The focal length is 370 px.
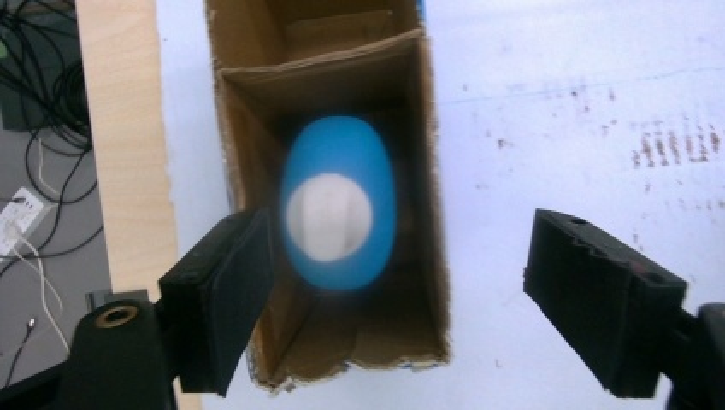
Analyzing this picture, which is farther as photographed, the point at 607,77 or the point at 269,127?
the point at 607,77

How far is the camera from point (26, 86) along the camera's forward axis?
3.059 feet

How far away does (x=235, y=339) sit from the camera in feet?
0.254

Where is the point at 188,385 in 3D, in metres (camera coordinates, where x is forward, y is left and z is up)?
(0.071, 0.033, -0.035)

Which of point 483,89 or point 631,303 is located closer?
point 631,303

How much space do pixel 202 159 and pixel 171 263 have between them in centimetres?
10.7

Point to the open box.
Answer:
[428,171]

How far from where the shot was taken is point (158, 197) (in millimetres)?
353

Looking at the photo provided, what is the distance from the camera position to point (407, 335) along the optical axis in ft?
0.653

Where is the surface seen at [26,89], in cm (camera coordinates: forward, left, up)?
(92.7, 84.4, 29.1)

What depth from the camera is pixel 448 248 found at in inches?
13.09

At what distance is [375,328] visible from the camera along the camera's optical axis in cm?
21.3

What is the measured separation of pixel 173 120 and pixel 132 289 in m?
0.169

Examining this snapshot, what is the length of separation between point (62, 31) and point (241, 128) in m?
1.092

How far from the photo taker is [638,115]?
31.9 centimetres

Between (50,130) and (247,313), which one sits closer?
(247,313)

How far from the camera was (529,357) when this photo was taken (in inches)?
13.01

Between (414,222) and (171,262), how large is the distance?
23.5cm

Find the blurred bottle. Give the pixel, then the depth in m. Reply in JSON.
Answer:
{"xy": [337, 205], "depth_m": 0.139}
